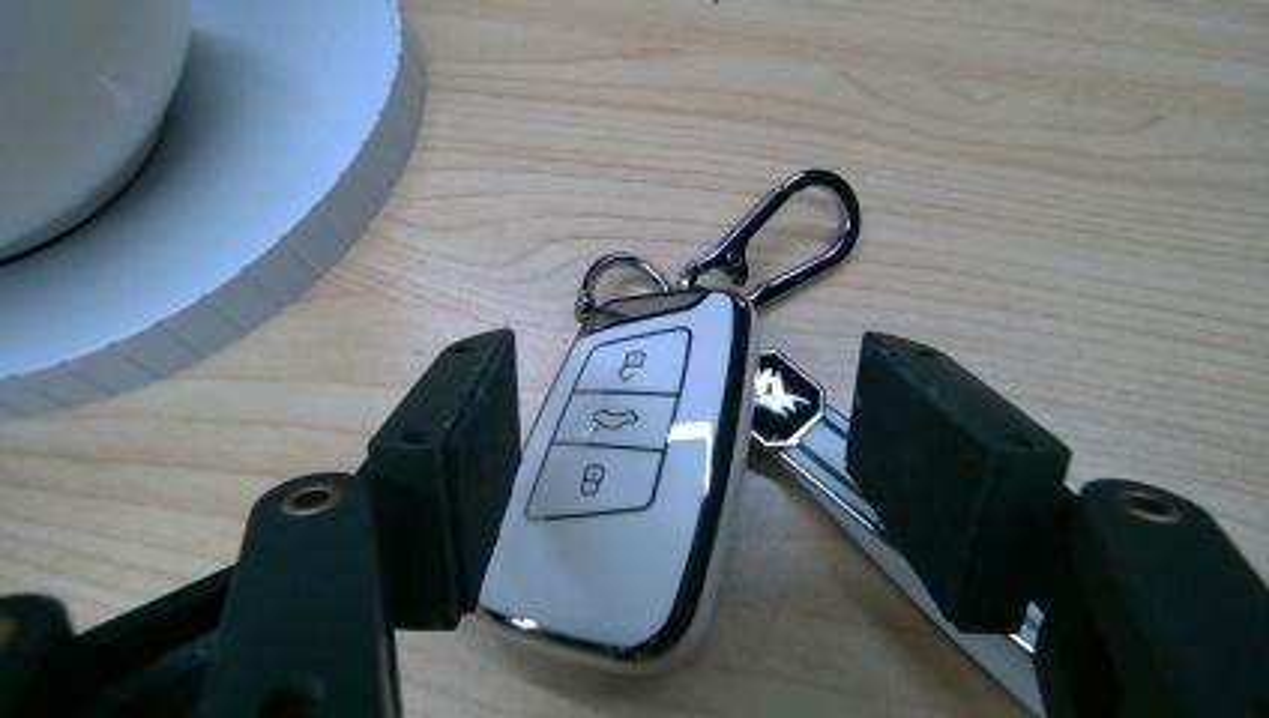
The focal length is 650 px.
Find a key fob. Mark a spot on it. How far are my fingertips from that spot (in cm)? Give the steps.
Where the fingertips would meet: at (684, 396), depth ≈ 11.2 cm
Key fob: at (609, 554), depth ≈ 10.0 cm
Ahead = object depth − fingertip depth = 10.0 − 11.2 = -1.2 cm
Right of the fingertips ≈ -1.3 cm
Down from the fingertips ≈ 2.4 cm
Total distance = √(ahead² + right² + down²) = √((-1.2)² + (-1.3)² + 2.4²) = 3.0 cm
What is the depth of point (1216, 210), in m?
0.145
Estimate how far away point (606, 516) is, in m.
0.103
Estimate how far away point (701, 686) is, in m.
0.110
